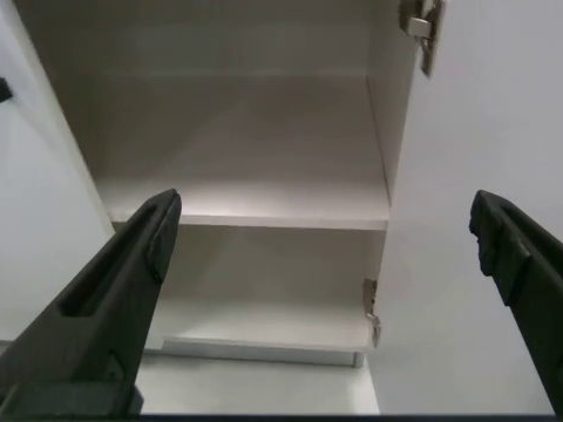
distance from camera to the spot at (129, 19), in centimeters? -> 79.4 centimeters
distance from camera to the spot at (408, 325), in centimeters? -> 41.6 centimeters
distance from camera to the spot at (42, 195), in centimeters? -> 48.6 centimeters
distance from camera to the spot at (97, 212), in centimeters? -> 49.5 centimeters
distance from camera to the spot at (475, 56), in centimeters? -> 24.6 centimeters
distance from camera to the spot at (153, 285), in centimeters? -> 10.6 centimeters
